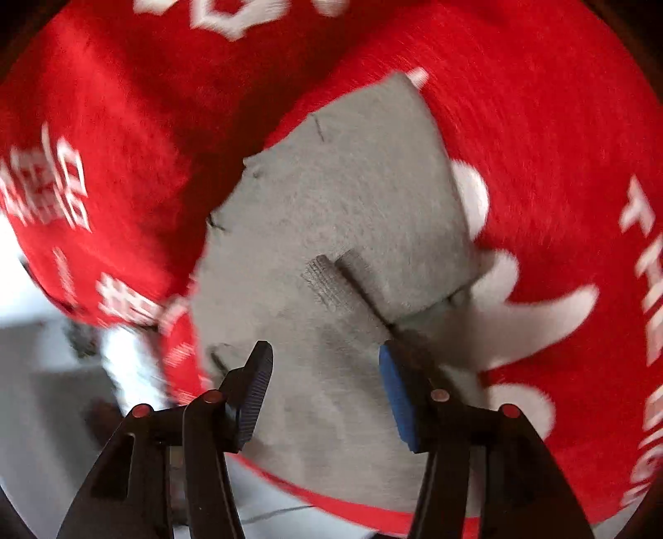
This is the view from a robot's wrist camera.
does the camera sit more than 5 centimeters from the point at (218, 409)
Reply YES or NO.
YES.

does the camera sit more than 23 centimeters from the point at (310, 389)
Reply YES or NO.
NO.

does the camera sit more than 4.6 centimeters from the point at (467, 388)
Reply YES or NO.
YES.

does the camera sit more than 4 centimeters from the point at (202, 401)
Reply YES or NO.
YES.

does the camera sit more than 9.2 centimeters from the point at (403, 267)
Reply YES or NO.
YES.

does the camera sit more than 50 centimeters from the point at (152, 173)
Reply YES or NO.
NO.

